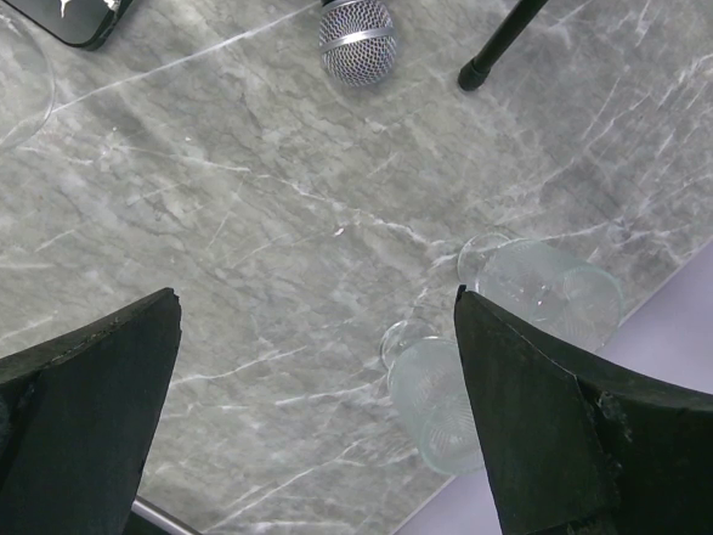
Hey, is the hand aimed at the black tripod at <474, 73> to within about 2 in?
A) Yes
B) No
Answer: B)
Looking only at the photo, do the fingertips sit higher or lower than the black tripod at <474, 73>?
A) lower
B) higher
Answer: A)
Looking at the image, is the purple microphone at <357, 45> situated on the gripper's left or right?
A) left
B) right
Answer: B)
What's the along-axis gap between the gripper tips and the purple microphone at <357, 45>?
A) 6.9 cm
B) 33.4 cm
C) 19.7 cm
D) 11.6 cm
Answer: C)
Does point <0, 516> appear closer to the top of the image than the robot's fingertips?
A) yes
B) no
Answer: B)
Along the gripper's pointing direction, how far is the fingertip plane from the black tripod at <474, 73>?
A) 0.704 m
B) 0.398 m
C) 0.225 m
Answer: C)
